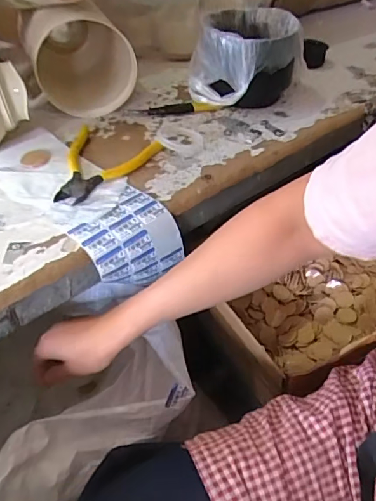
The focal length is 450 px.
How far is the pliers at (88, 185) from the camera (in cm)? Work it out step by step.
Edges: (68, 148), (164, 148)
True span across the line of sight ~ 12.1 cm
Apparent span = 164 - 68 = 96 px
Depth = focal length * true span / apparent span = 450 * 12.1 / 96 = 56.7 cm
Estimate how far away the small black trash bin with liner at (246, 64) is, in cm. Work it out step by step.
Edges: (192, 56), (301, 56)
True span across the line of sight ~ 17.1 cm
Apparent span = 301 - 192 = 109 px
Depth = focal length * true span / apparent span = 450 * 17.1 / 109 = 70.6 cm
